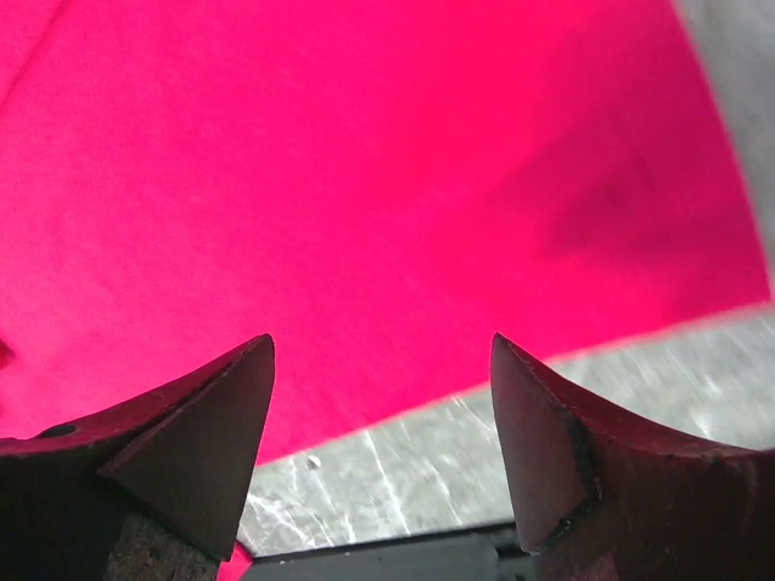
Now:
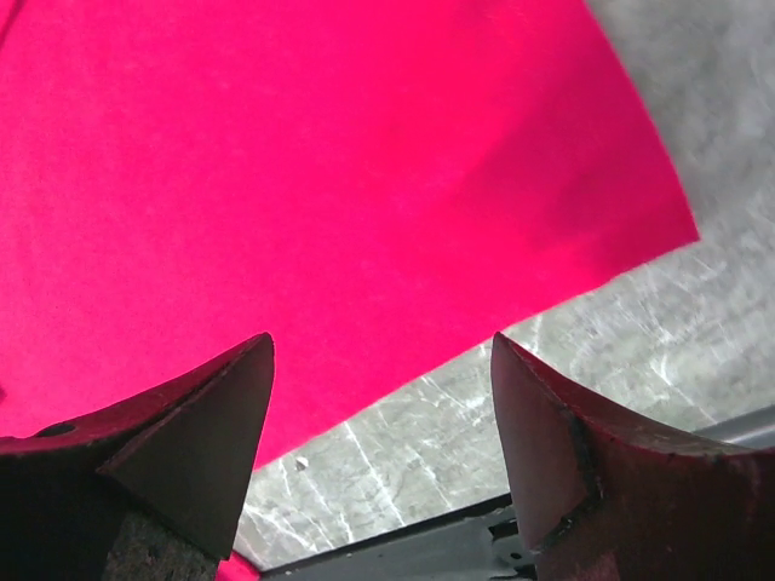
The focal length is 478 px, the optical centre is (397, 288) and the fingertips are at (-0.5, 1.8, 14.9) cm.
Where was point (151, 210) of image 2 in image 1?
[192, 198]
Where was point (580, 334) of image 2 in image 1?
[624, 376]
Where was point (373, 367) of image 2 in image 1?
[403, 380]
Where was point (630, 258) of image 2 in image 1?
[689, 305]
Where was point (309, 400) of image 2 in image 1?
[333, 404]
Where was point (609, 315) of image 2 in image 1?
[657, 361]
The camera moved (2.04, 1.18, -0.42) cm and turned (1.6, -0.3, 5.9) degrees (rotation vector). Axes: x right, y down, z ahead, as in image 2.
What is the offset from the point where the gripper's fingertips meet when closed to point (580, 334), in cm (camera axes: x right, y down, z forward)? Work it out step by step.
Match in image 1: (624, 376)
Lens distortion: small
Corrected for the turn = (624, 376) rotated by (-1.6, 0.3, -5.9) degrees = (637, 366)
Shift in x = 637 - 580 = 57 px
Pixels from centre = 637 - 397 = 240 px
Depth = (focal length × move right - pixels from centre × move ahead) / shift = (478 × 2.04 - 240 × (-0.42)) / 57 = (975.12 - (-100.8)) / 57 = 1075.92 / 57 = 18.9 cm
Right of the camera = (x - centre x) × depth / focal length = (580 - 397) × 18.9 / 478 = 7.2 cm
Down from the camera = (y - centre y) × depth / focal length = (334 - 288) × 18.9 / 478 = 1.8 cm
From the fingertips = (right, down, depth) - fingertips = (7.2, 1.8, 18.9) - (-0.5, 1.8, 14.9) = (7.7, 0.0, 4.0) cm
Would the fingertips close on that exact spot? no
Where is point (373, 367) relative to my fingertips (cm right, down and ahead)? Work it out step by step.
Match in image 1: (403, 380)
Lens distortion: small
Corrected for the turn = (403, 380) rotated by (-1.6, 0.3, -5.9) degrees = (416, 393)
Shift in x = 416 - 373 = 43 px
Pixels from centre = 416 - 397 = 19 px
Depth = (focal length × move right - pixels from centre × move ahead) / shift = (478 × 2.04 - 19 × (-0.42)) / 43 = (975.12 - (-7.98)) / 43 = 983.1 / 43 = 22.9 cm
Right of the camera = (x - centre x) × depth / focal length = (373 - 397) × 22.9 / 478 = -1.1 cm
Down from the camera = (y - centre y) × depth / focal length = (367 - 288) × 22.9 / 478 = 3.8 cm
From the fingertips = (right, down, depth) - fingertips = (-1.1, 3.8, 22.9) - (-0.5, 1.8, 14.9) = (-0.6, 2.0, 8.0) cm
Would the fingertips close on that exact spot? no
